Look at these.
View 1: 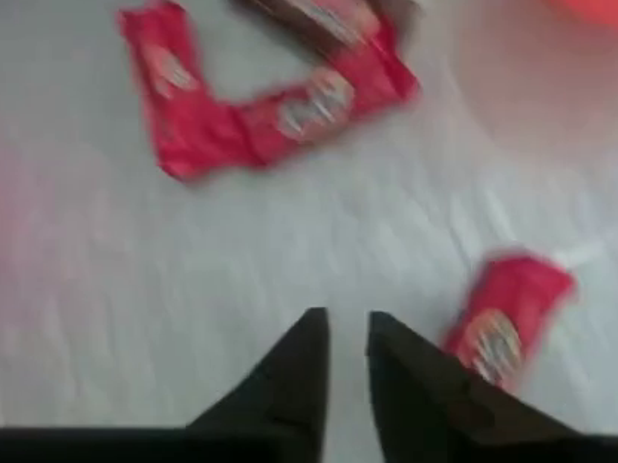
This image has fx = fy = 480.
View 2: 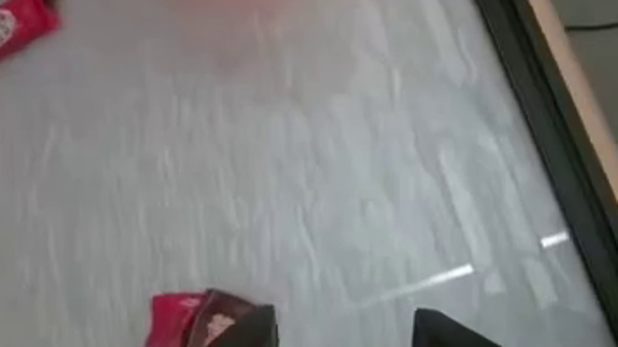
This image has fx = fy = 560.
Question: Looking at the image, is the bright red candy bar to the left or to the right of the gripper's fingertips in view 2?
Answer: left

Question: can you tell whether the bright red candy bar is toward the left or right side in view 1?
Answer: right

